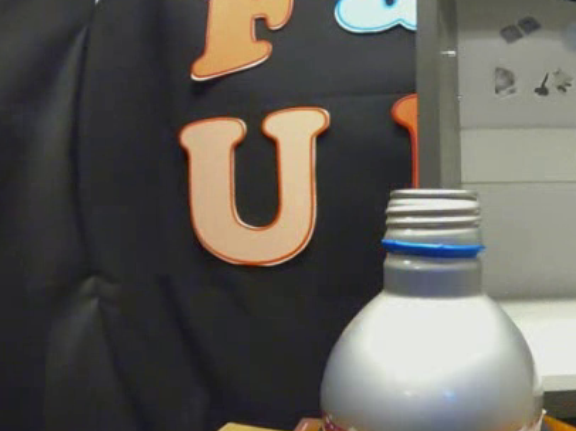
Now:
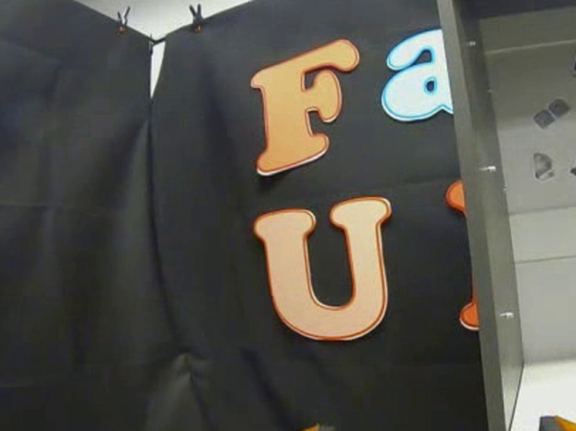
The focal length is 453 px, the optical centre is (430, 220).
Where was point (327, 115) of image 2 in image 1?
[274, 22]
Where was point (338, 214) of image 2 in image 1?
[271, 124]
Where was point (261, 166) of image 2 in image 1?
[196, 71]
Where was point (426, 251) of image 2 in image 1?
[364, 169]
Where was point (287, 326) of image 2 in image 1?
[204, 248]
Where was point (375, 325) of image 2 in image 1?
[299, 249]
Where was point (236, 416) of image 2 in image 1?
[146, 350]
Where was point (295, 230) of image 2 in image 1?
[223, 140]
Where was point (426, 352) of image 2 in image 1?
[352, 283]
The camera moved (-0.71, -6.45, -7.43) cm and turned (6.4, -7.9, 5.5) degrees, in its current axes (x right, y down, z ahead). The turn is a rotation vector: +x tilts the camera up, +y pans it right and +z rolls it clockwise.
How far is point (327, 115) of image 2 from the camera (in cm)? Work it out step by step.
Same point in image 1: (274, 22)
Lens distortion: too large to triangulate
Depth: about 90.0 cm
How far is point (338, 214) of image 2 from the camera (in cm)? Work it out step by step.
Same point in image 1: (271, 124)
Lens distortion: too large to triangulate
Depth: about 85.4 cm
